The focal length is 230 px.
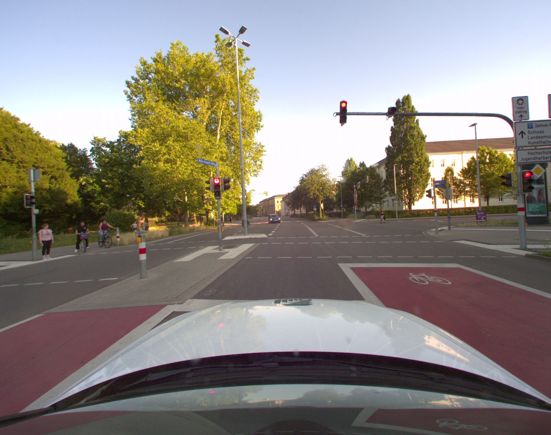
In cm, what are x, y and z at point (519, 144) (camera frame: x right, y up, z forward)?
(929, 274, 813)

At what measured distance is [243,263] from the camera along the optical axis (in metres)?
7.27

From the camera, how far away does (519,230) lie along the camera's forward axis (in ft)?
43.4

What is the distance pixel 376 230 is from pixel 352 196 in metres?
26.3

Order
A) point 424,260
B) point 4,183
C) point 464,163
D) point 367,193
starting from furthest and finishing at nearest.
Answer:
point 464,163 → point 367,193 → point 4,183 → point 424,260

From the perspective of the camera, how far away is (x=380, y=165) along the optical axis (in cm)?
6008

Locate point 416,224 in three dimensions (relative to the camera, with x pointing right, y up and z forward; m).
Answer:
(14.95, -0.68, 23.49)

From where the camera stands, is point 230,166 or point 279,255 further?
point 230,166

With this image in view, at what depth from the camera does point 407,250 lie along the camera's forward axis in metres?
8.99

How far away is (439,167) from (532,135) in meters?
49.3

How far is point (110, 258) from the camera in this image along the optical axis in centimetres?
1090

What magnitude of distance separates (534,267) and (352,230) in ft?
43.0

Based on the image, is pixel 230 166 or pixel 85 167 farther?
pixel 85 167

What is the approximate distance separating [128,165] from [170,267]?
45034 millimetres

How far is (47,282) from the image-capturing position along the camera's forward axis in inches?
273

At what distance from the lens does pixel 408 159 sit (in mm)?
36864

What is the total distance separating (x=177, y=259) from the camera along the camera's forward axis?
8977 mm

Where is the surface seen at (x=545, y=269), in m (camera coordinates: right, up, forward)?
(7.01, -1.33, 5.57)

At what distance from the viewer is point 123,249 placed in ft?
47.8

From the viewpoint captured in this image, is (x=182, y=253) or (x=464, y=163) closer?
(x=182, y=253)

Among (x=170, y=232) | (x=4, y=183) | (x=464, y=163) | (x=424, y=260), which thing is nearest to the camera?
(x=424, y=260)

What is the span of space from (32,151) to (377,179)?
50505 millimetres

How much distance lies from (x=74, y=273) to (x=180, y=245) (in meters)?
6.36
